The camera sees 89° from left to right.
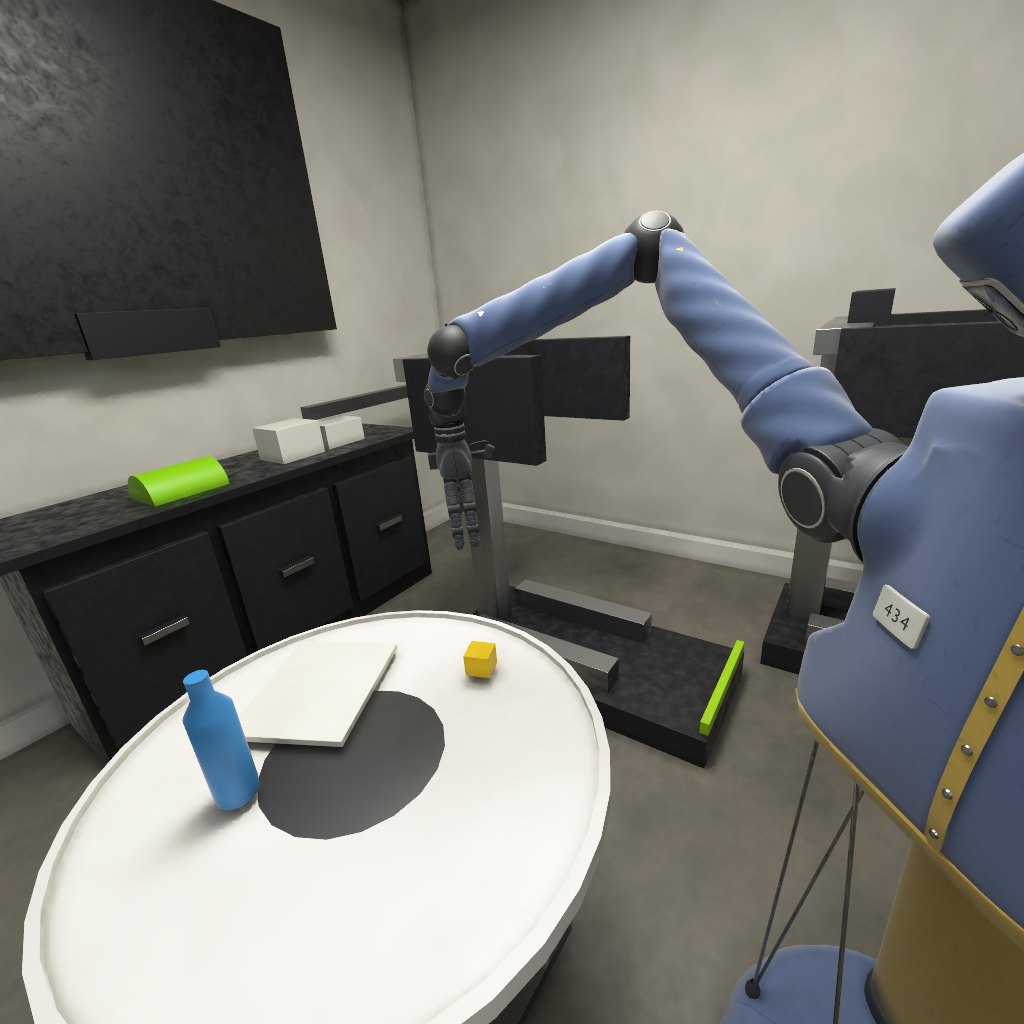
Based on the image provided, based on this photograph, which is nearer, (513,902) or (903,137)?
(513,902)

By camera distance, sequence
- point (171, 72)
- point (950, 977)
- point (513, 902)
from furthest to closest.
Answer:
1. point (171, 72)
2. point (950, 977)
3. point (513, 902)

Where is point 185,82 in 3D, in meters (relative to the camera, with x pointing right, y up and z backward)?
(-1.338, 1.760, -2.111)

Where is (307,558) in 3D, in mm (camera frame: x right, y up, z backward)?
(-958, -218, -2413)

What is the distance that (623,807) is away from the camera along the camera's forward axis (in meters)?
1.656

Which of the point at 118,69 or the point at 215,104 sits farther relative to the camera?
the point at 215,104

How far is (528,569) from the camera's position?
320.8cm

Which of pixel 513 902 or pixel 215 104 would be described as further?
pixel 215 104

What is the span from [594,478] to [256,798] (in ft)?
9.214

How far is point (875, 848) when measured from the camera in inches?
58.19

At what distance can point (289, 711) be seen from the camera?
1.103 meters

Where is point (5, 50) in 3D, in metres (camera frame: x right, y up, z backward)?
(-1.664, 1.516, -1.692)

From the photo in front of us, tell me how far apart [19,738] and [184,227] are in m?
2.211

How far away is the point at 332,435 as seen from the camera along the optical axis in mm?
2616

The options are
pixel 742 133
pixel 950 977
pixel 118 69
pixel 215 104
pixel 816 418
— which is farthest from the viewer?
pixel 742 133

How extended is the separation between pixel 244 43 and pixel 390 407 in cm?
185.5

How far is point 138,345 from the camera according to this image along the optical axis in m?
2.099

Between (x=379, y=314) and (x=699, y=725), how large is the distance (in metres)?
2.918

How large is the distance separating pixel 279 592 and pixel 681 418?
2322 mm

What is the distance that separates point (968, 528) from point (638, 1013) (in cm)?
133.2

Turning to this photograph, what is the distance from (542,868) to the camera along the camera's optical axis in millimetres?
785

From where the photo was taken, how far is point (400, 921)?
0.731 m

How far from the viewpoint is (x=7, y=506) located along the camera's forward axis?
198.8 centimetres
